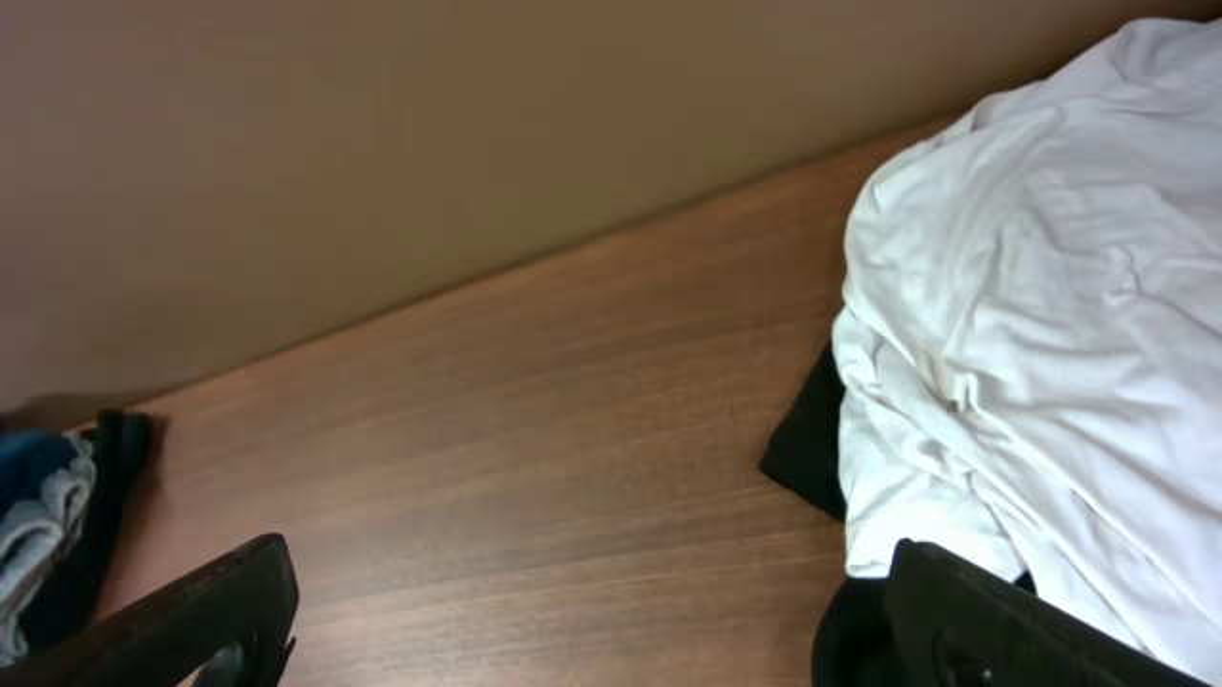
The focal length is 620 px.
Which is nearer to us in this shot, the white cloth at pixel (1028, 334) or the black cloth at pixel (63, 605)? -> The white cloth
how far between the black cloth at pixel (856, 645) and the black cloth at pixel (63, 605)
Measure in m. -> 0.607 meters
